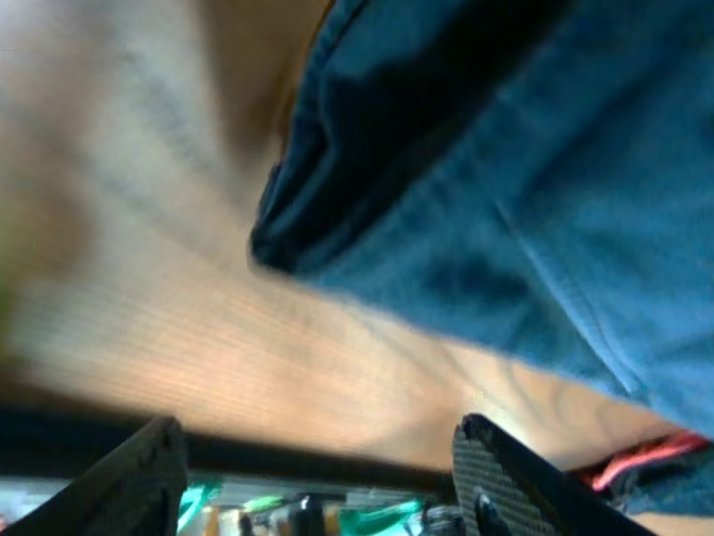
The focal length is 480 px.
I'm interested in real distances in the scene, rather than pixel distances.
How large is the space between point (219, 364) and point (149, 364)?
25 mm

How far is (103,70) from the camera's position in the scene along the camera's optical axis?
3.06 inches

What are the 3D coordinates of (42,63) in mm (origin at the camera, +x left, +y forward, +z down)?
(51, 74, -33)

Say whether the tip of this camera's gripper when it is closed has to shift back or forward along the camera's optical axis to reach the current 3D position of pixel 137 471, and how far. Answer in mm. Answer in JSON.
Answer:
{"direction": "back", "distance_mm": 25}

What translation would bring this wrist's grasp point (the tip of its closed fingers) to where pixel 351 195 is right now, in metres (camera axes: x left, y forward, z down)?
(-0.007, 0.008, -0.049)

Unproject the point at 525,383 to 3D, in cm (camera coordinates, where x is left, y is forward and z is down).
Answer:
(-9.0, 26.7, 6.2)

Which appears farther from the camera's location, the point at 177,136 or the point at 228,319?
the point at 228,319

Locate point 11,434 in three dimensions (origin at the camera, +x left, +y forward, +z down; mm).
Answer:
(127, 166, 61)

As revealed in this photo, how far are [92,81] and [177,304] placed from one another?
0.074 metres

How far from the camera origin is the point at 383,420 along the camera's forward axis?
273 mm

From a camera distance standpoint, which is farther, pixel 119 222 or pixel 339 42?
pixel 119 222

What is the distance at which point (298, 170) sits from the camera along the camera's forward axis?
98 millimetres

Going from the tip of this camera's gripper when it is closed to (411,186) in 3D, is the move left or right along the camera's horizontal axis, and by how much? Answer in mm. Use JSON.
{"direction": "right", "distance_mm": 20}

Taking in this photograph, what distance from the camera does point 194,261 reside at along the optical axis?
12.4cm

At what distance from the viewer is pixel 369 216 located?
10.6 centimetres

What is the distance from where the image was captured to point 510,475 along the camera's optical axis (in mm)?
71

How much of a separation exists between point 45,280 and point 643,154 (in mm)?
149

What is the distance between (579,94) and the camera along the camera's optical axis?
10.2cm

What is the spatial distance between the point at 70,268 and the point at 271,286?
0.174 ft

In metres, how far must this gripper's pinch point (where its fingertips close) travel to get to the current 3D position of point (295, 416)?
0.152

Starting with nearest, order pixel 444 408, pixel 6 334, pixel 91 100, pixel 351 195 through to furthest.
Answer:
1. pixel 91 100
2. pixel 351 195
3. pixel 6 334
4. pixel 444 408

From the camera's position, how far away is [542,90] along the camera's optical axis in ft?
0.323

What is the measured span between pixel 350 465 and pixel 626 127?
30.0 cm

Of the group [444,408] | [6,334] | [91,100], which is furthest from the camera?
[444,408]

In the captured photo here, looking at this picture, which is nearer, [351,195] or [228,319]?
[351,195]

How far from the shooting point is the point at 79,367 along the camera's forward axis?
6.19 inches

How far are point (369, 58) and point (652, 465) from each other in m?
0.570
